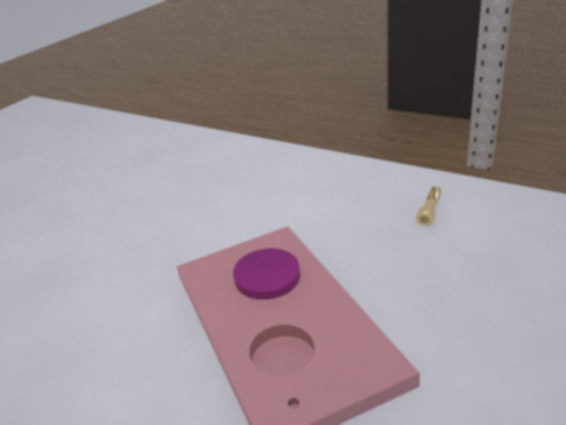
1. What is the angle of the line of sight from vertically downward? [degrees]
57°
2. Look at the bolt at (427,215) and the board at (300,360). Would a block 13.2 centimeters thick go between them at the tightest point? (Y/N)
N
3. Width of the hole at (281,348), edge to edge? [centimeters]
3.5 centimeters
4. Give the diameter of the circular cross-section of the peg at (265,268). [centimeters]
4.2 centimeters
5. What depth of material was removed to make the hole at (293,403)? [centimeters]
0.5 centimeters
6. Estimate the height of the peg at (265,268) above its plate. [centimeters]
0.7 centimeters
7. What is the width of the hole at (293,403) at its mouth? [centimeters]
0.6 centimeters
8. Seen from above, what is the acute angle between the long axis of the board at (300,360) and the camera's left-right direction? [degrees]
65°
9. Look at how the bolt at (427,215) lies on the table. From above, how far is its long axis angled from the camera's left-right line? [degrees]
66°
